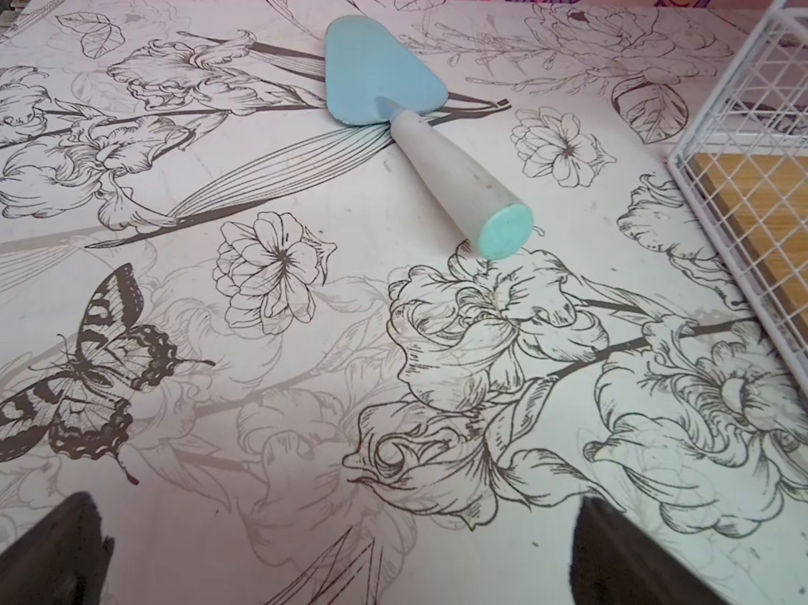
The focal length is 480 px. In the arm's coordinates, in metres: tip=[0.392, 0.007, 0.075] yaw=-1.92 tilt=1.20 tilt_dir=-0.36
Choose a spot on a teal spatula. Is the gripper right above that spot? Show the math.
Teal spatula: at (382, 87)
Where the gripper would land: (332, 586)
Offset right in the image ≈ 0.027 m
Offset up in the image ≈ 0.229 m
Image right, in the arm's axes = (cos(yaw), sin(yaw)) = (cos(-1.92), sin(-1.92)) = (-0.342, -0.940)
Image up, in the arm's axes = (-sin(yaw), cos(yaw)) = (0.940, -0.342)
Move = offset right × image right + offset up × image up = 0.027 × (-0.342, -0.940) + 0.229 × (0.940, -0.342) = (0.206, -0.104) m
Goal = tip + move = (0.392, 0.007) + (0.206, -0.104) = (0.598, -0.097) m
Length of the move = √(0.206² + (-0.104)²) = 0.231 m
Lined up (within 0.02 m)? 0.231 ≥ 0.02, so no
